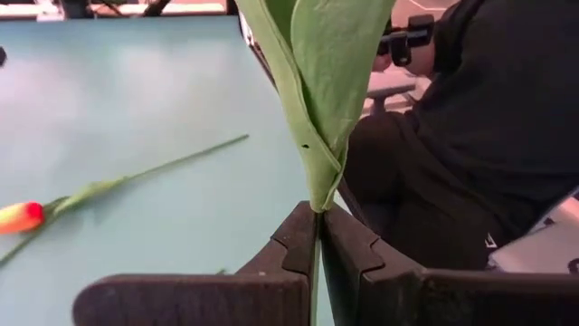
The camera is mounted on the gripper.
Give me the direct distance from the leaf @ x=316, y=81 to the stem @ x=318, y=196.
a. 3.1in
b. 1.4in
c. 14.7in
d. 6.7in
b
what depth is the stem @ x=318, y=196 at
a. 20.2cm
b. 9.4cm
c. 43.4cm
b
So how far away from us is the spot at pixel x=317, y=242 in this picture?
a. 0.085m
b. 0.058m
a
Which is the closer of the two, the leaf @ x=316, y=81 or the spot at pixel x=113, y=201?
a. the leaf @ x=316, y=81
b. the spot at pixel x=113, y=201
a
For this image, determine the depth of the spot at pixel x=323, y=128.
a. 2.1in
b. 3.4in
b
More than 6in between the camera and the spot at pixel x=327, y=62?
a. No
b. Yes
a
